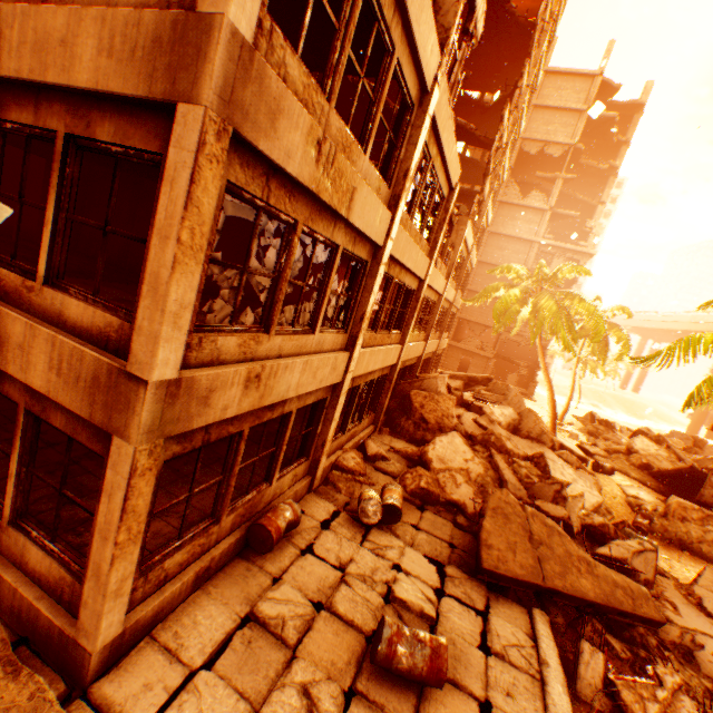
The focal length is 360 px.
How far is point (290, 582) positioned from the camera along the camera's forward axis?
19.0 ft

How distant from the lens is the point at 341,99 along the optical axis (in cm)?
1470

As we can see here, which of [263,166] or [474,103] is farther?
[474,103]

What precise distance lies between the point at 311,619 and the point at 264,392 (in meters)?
3.40

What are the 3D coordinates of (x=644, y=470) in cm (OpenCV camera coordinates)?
(1502, 596, 1859)

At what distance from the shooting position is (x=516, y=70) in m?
22.8

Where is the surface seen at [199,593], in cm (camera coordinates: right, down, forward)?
(-225, 340, 512)

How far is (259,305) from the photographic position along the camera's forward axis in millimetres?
11688

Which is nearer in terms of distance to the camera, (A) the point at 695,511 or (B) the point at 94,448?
(B) the point at 94,448

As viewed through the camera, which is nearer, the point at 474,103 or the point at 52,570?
the point at 52,570

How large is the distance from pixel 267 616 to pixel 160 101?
614 cm

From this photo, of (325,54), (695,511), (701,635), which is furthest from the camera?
(695,511)

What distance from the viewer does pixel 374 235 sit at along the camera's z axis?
6.86 meters

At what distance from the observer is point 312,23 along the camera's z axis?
640cm

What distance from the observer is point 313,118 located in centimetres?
424

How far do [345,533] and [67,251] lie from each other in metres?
6.60

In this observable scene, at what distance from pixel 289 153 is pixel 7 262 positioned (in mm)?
3520

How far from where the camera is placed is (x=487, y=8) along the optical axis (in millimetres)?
18656

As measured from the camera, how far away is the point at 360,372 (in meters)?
9.03

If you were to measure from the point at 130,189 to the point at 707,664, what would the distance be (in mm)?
18081

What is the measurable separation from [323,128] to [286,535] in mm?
6717

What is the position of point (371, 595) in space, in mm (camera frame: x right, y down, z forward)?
(249, 3959, 5906)

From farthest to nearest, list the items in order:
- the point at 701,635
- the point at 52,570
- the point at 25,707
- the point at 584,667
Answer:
the point at 701,635 → the point at 584,667 → the point at 52,570 → the point at 25,707
